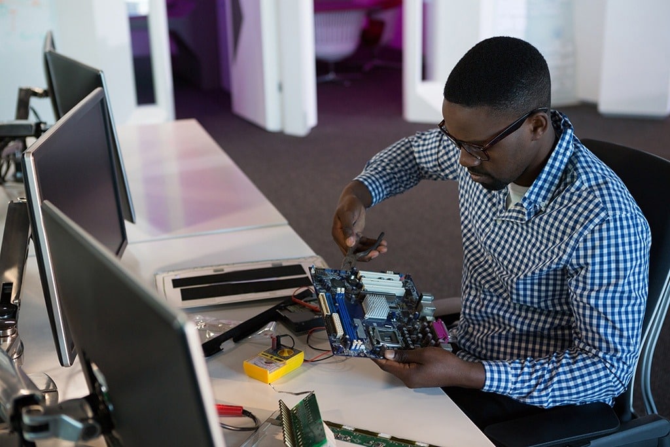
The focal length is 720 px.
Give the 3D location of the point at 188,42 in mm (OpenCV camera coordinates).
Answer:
(-1544, -1914, 7566)

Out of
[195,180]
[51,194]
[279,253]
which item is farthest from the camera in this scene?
[195,180]

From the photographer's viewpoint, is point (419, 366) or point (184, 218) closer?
point (419, 366)

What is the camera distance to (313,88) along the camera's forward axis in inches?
229

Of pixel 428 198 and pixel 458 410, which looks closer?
pixel 458 410

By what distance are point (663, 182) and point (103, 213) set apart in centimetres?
118

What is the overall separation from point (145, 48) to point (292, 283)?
4.93 m

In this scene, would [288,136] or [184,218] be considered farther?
[288,136]

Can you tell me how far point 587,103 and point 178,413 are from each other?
665cm

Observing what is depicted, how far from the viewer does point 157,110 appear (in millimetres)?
5789

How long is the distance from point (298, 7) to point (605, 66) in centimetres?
269

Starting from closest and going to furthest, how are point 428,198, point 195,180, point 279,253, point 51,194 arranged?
point 51,194, point 279,253, point 195,180, point 428,198

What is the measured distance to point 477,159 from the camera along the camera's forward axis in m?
1.37

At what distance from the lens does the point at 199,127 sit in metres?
3.33

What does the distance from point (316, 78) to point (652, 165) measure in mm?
6784

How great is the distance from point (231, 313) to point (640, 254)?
0.85 meters

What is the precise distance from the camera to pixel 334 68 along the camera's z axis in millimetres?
8586

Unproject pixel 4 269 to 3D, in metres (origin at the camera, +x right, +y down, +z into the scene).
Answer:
(-0.64, 0.09, 1.38)

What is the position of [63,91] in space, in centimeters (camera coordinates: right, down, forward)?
(-83, -40, 218)

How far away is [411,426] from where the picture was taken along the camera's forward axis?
1180mm

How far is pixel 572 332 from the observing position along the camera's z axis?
4.60 feet

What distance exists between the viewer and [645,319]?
1382 mm

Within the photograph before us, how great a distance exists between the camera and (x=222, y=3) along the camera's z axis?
7.23 m
